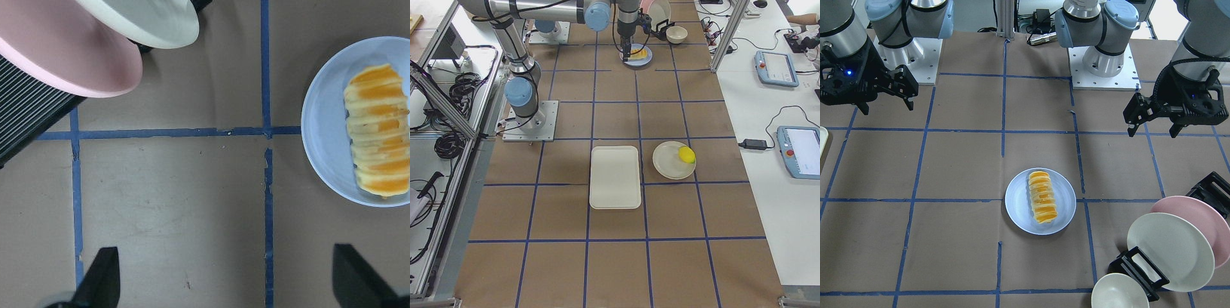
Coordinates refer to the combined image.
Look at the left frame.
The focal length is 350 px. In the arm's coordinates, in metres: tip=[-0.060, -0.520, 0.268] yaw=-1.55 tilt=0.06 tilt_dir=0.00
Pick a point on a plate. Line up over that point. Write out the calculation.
Plate: at (322, 120)
Where the gripper would land: (205, 164)
Offset right in the picture ≈ 0.144 m
Offset up in the picture ≈ 0.054 m
Picture right, in the arm's axes = (cos(yaw), sin(yaw)) = (cos(-1.55), sin(-1.55)) = (0.021, -1.000)
Picture up, in the arm's axes = (-sin(yaw), cos(yaw)) = (1.000, 0.021)
Move = offset right × picture right + offset up × picture up = 0.144 × (0.021, -1.000) + 0.054 × (1.000, 0.021) = (0.057, -0.143) m
Goal = tip + move = (-0.060, -0.520) + (0.057, -0.143) = (-0.003, -0.663) m
Distance to move = √(0.057² + (-0.143)²) = 0.154 m
Lined up before the move (within 0.02 m)? 0.154 ≥ 0.02, so no
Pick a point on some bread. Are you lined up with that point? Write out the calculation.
Bread: at (380, 131)
Where the gripper would land: (205, 164)
Offset right in the picture ≈ 0.194 m
Offset up in the picture ≈ 0.042 m
Picture right, in the arm's axes = (cos(yaw), sin(yaw)) = (cos(-1.55), sin(-1.55)) = (0.021, -1.000)
Picture up, in the arm's axes = (-sin(yaw), cos(yaw)) = (1.000, 0.021)
Move = offset right × picture right + offset up × picture up = 0.194 × (0.021, -1.000) + 0.042 × (1.000, 0.021) = (0.046, -0.193) m
Goal = tip + move = (-0.060, -0.520) + (0.046, -0.193) = (-0.014, -0.713) m
Distance to move = √(0.046² + (-0.193)²) = 0.198 m
Lined up (within 0.02 m)? 0.198 ≥ 0.02, so no
